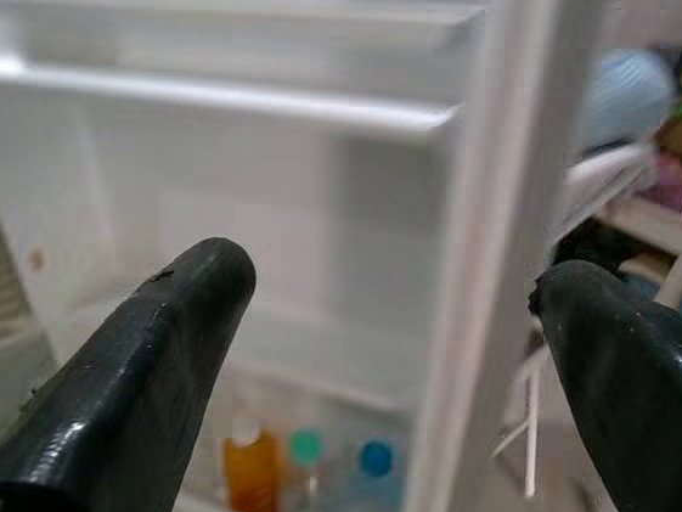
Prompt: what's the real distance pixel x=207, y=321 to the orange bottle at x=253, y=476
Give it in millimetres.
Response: About 465mm.

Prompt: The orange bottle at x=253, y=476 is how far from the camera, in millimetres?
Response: About 494mm.

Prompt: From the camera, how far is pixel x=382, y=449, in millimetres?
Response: About 426mm.

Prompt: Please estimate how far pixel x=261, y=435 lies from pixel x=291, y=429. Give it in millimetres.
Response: About 34mm.

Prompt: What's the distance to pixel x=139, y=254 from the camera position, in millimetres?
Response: About 456mm.

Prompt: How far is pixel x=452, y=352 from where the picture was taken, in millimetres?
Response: About 298mm.

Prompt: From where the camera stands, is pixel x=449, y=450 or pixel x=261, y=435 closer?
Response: Pixel x=449, y=450.

